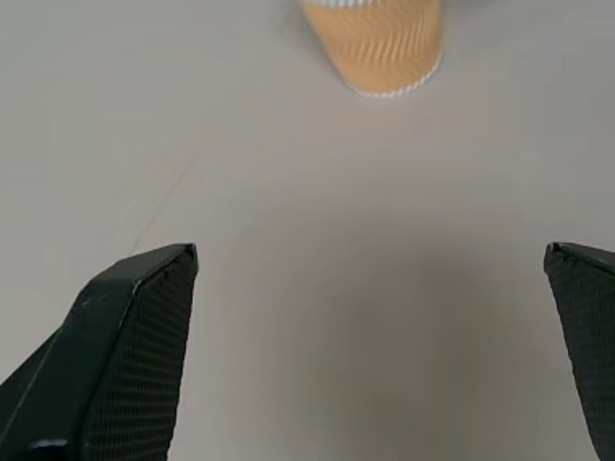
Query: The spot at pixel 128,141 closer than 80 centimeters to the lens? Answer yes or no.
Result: Yes.
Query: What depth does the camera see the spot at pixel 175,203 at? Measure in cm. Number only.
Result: 32.4
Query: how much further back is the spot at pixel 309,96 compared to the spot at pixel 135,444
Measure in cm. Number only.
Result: 26.3
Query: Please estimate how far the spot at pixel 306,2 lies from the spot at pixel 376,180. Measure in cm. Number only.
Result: 8.5
